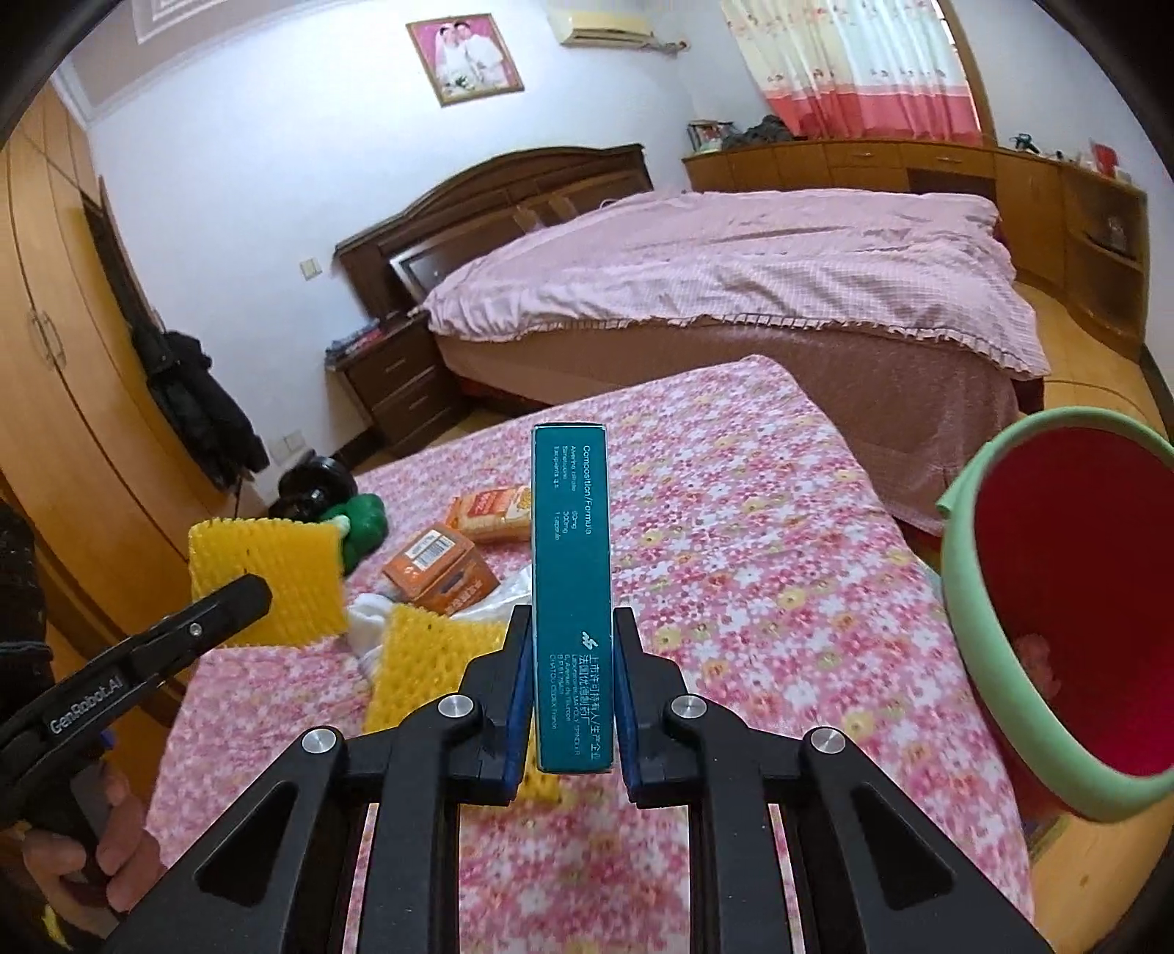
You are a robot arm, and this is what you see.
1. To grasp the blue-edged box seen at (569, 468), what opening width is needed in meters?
~0.018 m
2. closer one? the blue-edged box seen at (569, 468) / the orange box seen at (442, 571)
the blue-edged box
